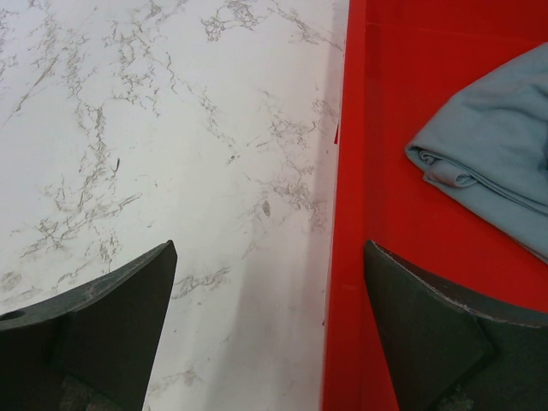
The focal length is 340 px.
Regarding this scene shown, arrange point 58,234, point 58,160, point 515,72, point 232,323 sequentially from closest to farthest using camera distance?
point 232,323 → point 58,234 → point 58,160 → point 515,72

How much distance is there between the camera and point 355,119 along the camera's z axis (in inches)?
7.24

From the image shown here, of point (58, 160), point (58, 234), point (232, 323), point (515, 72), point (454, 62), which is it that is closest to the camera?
point (232, 323)

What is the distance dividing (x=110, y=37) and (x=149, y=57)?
0.201 ft

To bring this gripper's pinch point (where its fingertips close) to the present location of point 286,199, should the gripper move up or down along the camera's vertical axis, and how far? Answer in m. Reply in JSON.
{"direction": "up", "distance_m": 0.026}

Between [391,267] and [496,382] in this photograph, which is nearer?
[496,382]

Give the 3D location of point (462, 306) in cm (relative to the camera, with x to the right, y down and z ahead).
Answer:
(4.5, 2.4, 7.8)

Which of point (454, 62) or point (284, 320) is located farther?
point (454, 62)

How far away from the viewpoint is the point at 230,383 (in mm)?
186

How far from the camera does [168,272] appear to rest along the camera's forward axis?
0.14m

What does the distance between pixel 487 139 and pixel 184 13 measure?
1.154 ft

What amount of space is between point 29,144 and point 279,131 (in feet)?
0.69

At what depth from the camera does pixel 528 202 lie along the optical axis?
0.24 metres

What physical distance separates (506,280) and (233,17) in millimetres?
378

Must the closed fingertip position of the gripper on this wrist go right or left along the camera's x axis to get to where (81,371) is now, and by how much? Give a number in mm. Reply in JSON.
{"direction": "left", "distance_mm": 42}

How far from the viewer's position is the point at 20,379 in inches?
2.34

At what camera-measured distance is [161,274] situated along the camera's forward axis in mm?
131

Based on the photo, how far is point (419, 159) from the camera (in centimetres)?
26.4

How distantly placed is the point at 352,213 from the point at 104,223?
18.0cm

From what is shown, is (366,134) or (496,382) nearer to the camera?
(496,382)

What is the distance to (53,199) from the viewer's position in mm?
248

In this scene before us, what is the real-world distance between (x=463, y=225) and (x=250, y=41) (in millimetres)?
282

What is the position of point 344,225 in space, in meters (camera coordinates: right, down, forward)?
(0.032, 0.008, 0.147)

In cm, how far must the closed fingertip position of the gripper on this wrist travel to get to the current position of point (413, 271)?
6.3

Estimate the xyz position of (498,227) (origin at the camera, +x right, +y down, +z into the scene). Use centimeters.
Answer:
(16.0, 1.5, 23.5)

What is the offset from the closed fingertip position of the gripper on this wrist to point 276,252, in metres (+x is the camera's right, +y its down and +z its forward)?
(0.005, 0.011, 0.081)

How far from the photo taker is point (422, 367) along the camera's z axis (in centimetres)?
9.2
